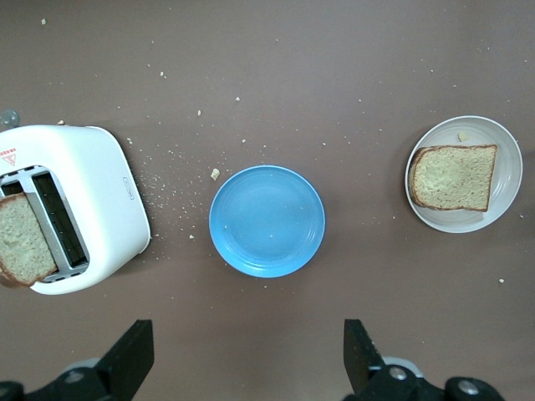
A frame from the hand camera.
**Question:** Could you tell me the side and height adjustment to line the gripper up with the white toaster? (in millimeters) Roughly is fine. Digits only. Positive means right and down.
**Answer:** (-221, -53)

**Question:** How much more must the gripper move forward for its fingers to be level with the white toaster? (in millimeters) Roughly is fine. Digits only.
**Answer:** 282

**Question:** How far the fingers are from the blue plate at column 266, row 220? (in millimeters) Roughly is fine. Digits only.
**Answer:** 408

